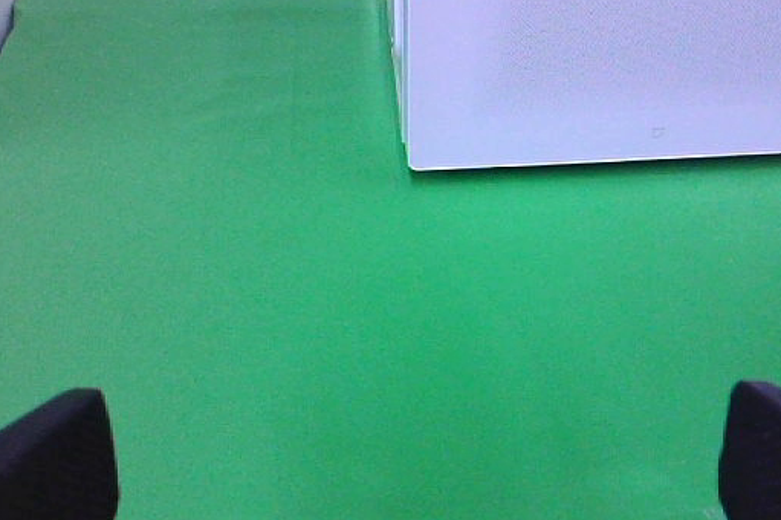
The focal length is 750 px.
(1) From the jaws, how far left or right is the white microwave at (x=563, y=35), in mm? Roughly is fine. Format: JSON Positive means right.
Solution: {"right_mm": 94}
(2) Vertical offset of the white microwave w.r.t. gripper axis, gripper frame. (Unit: mm) Roughly is fine. Format: JSON Count down as positive.
Solution: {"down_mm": -26}
(3) Along the approach direction, how far must the gripper still advance to reach the white microwave, in mm? Roughly is fine. Format: JSON
Solution: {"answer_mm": 385}
(4) The green cloth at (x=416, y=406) — depth, in mm? Roughly is fine. Format: JSON
Solution: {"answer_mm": 432}
